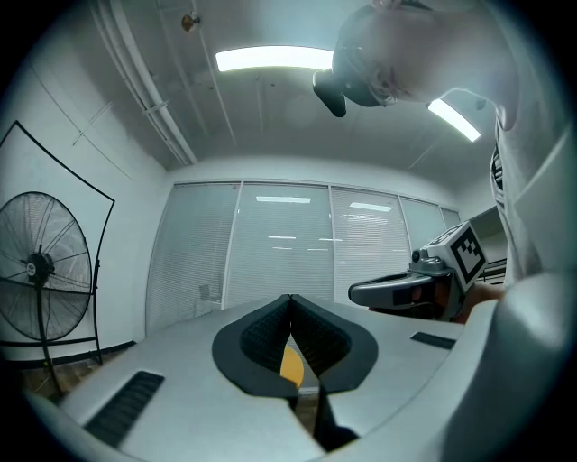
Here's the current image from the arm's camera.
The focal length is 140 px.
Which is further into the scene, the spot at pixel (316,303) or the spot at pixel (409,172)? -> the spot at pixel (409,172)
Give the 3D distance separating the spot at pixel (200,245) and the spot at pixel (314,336). -> 1.82 meters
Please report the distance between the lens and the spot at pixel (314,336). -> 0.07 meters
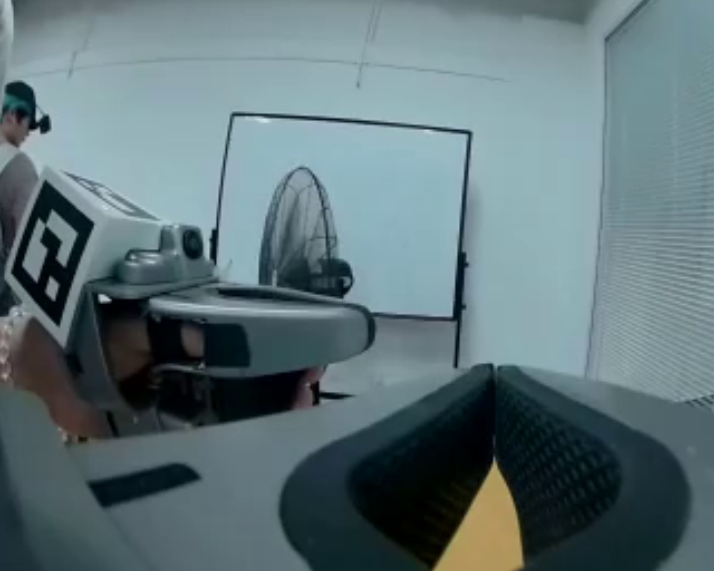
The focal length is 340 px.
Give the 3D distance separating the spot at pixel (309,259) and the spot at pixel (295,108). -> 1.09 meters
Please report the distance between the lens and the spot at pixel (587,186). -> 1.52 meters
